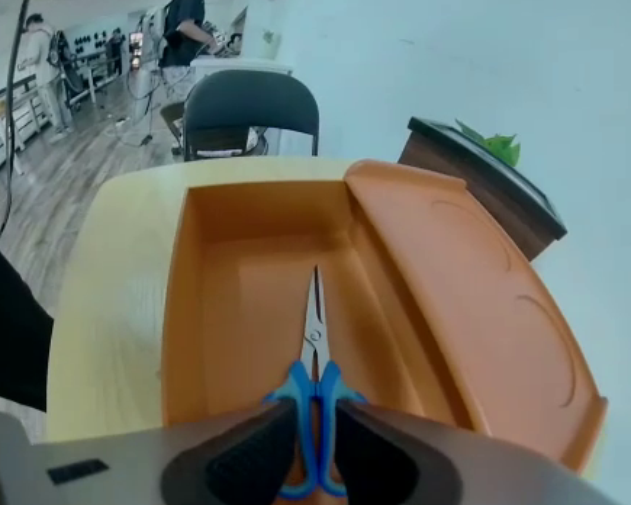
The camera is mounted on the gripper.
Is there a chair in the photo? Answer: Yes, there is a dark chair behind the table.
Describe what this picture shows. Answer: A gripper holds a pair of blue-handled scissors over an open orange box on a light-colored table, with a dark chair and people in the background.
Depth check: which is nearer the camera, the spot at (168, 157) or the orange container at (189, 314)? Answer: orange container at (189, 314)
